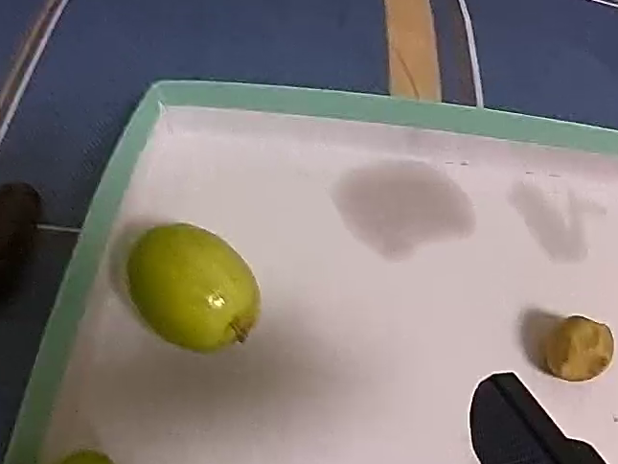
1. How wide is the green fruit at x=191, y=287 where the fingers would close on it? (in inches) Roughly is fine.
around 2 inches
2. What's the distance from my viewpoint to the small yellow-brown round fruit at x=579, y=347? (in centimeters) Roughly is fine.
around 17 centimeters
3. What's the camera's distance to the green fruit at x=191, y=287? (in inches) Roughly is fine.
around 7 inches
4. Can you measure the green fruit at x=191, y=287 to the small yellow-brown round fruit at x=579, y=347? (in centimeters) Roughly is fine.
around 13 centimeters
